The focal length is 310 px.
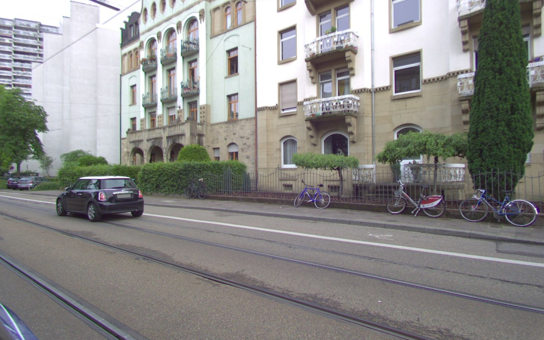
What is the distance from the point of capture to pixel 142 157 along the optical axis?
100ft

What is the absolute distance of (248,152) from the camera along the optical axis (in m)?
22.7

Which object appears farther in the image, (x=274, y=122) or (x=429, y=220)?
(x=274, y=122)

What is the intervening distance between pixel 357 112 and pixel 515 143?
29.1 feet

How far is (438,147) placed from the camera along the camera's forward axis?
10690 mm

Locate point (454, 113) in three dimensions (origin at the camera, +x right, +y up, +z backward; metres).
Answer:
(8.33, 2.51, -14.62)

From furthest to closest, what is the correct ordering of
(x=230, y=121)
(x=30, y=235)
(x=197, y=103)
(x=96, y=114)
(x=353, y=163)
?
(x=96, y=114), (x=197, y=103), (x=230, y=121), (x=353, y=163), (x=30, y=235)

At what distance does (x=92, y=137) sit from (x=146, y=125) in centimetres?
1969

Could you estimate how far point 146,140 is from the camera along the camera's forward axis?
89.9ft

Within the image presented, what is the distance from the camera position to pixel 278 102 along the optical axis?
21.2 metres

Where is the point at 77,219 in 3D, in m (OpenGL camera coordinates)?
(-6.29, -1.57, -9.94)

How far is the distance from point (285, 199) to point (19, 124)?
39.3 m

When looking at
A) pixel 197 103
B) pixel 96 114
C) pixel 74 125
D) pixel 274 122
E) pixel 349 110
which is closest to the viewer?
pixel 349 110

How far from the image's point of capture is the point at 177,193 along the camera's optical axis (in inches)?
707

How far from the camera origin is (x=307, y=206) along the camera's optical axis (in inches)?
491

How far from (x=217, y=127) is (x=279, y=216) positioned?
15450mm

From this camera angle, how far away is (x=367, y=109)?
17.3 meters

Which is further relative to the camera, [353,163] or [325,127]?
[325,127]

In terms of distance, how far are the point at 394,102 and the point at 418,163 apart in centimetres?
467

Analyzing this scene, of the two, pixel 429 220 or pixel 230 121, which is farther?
pixel 230 121

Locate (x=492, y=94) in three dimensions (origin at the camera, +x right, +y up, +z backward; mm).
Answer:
(6499, 2166, -9440)

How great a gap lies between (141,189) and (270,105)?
13.6 metres

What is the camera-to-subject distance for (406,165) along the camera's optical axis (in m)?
13.4
